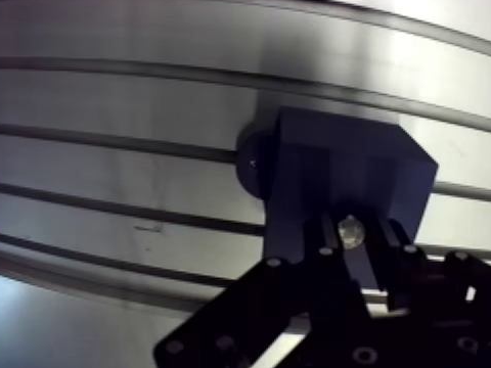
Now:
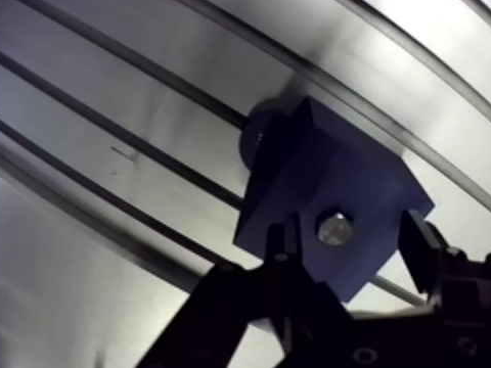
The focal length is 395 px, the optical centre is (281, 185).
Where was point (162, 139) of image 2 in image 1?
[173, 203]
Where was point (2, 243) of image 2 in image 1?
[79, 345]
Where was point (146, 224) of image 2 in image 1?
[196, 282]
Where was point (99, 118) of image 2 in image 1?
[112, 206]
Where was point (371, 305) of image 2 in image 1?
hidden
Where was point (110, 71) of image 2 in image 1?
[102, 161]
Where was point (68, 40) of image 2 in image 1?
[54, 150]
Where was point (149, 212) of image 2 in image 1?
[193, 271]
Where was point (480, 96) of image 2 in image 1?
[453, 30]
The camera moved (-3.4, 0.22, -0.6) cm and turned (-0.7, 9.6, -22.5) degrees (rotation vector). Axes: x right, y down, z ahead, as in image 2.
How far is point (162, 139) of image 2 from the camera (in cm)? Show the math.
Same point in image 1: (173, 203)
Lens distortion: too large to triangulate
Depth ≈ 24.9 cm
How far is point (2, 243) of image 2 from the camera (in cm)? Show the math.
Same point in image 1: (79, 345)
Lens distortion: too large to triangulate
Depth ≈ 27.6 cm
